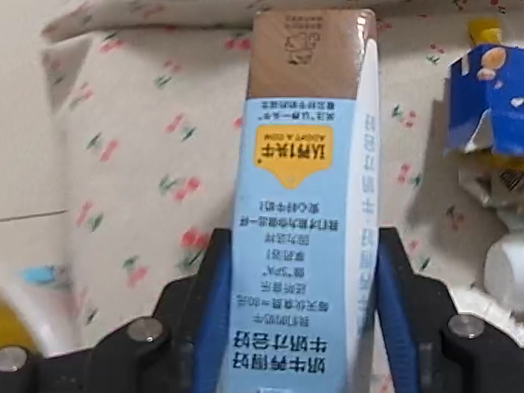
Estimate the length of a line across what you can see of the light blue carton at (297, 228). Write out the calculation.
Real size ≈ 3.5 cm
Opposite edges: (232, 224), (377, 234)
Apparent size = √((377 − 232)² + (234 − 224)²) = 145 px
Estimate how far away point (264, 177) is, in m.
0.111
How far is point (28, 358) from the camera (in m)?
0.064
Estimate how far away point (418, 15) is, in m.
0.264
